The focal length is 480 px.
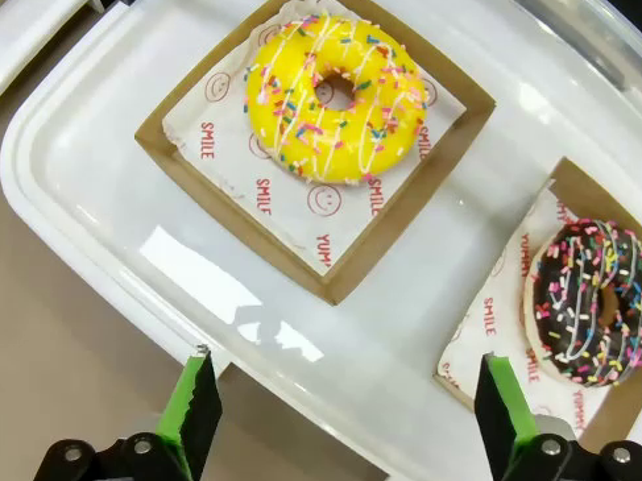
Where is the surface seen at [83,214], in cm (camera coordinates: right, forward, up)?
(-12.6, 23.2, 1.4)

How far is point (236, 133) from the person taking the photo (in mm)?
251

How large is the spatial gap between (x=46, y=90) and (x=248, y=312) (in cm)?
16.6

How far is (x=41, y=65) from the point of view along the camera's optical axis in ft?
0.830

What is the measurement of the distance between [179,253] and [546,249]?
193 millimetres

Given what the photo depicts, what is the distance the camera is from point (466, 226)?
25.7cm

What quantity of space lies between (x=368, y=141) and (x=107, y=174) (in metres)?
0.139

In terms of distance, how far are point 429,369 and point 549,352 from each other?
0.064 m

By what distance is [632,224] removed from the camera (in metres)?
0.238

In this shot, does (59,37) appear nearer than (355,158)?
No

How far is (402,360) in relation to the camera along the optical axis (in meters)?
0.243

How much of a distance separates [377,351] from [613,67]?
251mm

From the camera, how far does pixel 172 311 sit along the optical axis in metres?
0.220

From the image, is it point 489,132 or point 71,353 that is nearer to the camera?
point 71,353

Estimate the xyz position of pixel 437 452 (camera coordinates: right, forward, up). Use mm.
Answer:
(62, 236, -115)

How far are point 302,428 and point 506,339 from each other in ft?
0.395

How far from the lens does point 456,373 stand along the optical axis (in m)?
0.233

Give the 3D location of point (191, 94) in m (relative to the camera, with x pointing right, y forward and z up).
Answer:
(-0.067, 0.234, 0.076)

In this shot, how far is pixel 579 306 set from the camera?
0.218 meters

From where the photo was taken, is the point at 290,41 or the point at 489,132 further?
the point at 489,132

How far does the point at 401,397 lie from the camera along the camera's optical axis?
24.0 centimetres
